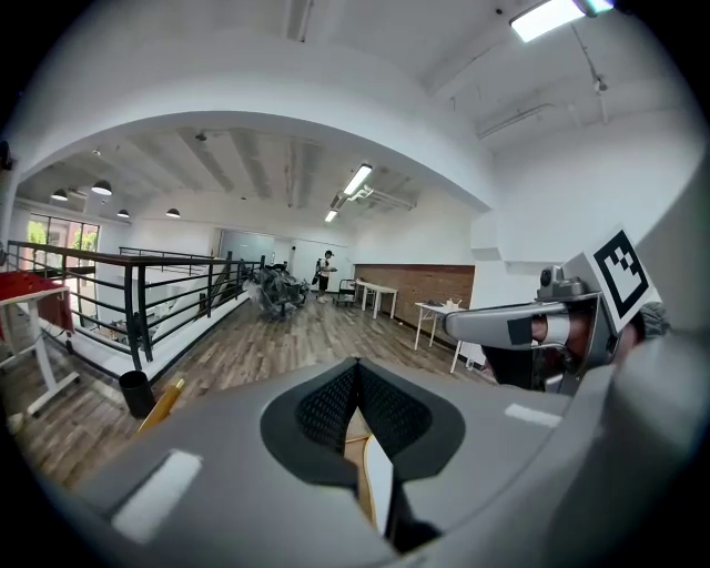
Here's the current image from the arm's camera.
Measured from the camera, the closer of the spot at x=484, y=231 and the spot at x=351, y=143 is the spot at x=351, y=143.
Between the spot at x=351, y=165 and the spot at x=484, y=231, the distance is 2.87 m.
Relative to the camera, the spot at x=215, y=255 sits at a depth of 4.81 m.
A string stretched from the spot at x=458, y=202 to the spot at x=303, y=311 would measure 3.91 m.
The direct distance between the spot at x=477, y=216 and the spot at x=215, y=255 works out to 7.21 m.
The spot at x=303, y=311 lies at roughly 3.82 m from the camera.
